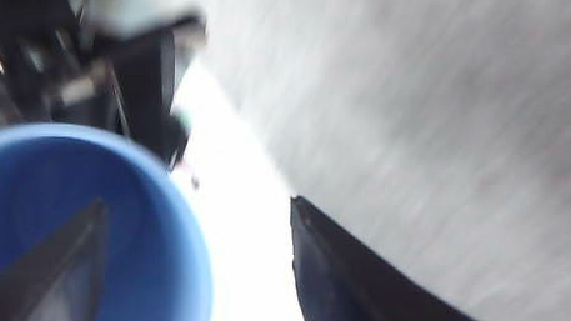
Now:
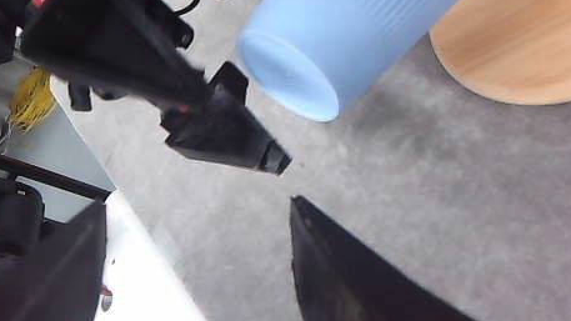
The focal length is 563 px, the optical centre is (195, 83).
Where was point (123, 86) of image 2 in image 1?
moved
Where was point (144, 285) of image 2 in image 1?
[235, 164]
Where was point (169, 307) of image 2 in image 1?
[264, 190]
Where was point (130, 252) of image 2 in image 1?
[217, 129]
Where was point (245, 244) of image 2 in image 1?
[351, 124]
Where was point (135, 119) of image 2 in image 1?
out of view
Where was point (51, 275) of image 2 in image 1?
on the gripper
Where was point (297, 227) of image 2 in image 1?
on the gripper
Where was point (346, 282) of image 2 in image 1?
on the gripper
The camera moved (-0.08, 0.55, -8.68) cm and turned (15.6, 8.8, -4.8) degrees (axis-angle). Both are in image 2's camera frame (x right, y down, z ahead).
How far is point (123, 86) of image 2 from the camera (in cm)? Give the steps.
Same point in image 1: it moved, so can't triangulate
Depth by eye ≈ 25.8 cm
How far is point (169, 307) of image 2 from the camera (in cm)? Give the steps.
Same point in image 1: (264, 190)
Lens distortion: small
Corrected for the turn = (264, 190) rotated by (-15.6, -8.8, 4.8) degrees = (162, 363)
Disparity in y = 363 − 307 = 56 px
Pixels from centre = 363 − 83 = 280 px
Depth = (focal length × move down − pixels from centre × move ahead) / disparity = (563 × 0.55 − 280 × (-8.68)) / 56 = (309.65 − (-2430.4)) / 56 = 2740.05 / 56 = 48.9 cm
